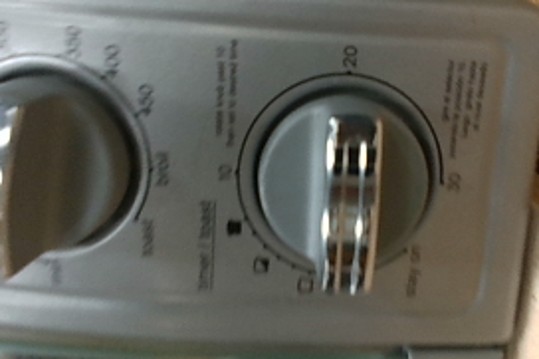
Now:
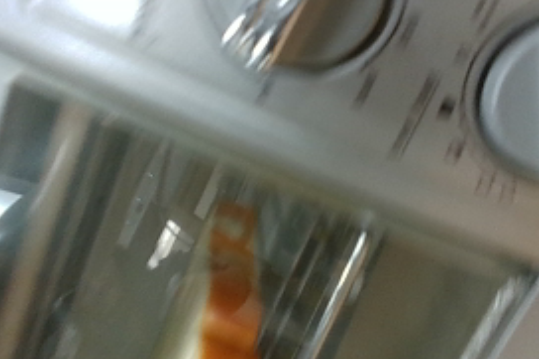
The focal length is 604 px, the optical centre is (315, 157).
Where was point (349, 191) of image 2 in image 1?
[180, 329]
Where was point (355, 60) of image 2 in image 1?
[125, 210]
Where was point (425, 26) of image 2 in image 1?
[176, 158]
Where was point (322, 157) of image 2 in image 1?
[138, 308]
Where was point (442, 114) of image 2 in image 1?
[233, 229]
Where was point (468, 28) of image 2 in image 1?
[219, 145]
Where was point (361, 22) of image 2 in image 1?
[109, 178]
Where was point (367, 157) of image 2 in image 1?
[181, 293]
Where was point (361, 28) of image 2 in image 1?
[112, 182]
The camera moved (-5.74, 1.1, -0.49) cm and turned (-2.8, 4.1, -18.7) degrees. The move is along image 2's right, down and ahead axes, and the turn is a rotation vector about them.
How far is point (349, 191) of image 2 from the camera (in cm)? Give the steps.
Same point in image 1: (180, 329)
Lens distortion: small
With the camera's turn undone = (180, 329) rotated by (2.8, -4.1, 18.7) degrees = (92, 242)
Disparity in x = 92 − 349 = -257 px
Pixels from centre = 92 − 315 = -223 px
Depth = (focal length × move right − pixels from centre × move ahead) / disparity = (604 × (-5.74) − (-223) × (-0.49)) / (-257) = (-3466.96 − 109.27) / (-257) = -3576.23 / (-257) = 13.9 cm
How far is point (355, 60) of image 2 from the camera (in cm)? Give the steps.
Same point in image 1: (125, 210)
Lens distortion: small
With the camera's turn undone = (125, 210) rotated by (2.8, -4.1, 18.7) degrees = (75, 109)
Disparity in x = 75 − 355 = -280 px
Pixels from centre = 75 − 315 = -240 px
Depth = (focal length × move right − pixels from centre × move ahead) / disparity = (604 × (-5.74) − (-240) × (-0.49)) / (-280) = (-3466.96 − 117.6) / (-280) = -3584.56 / (-280) = 12.8 cm
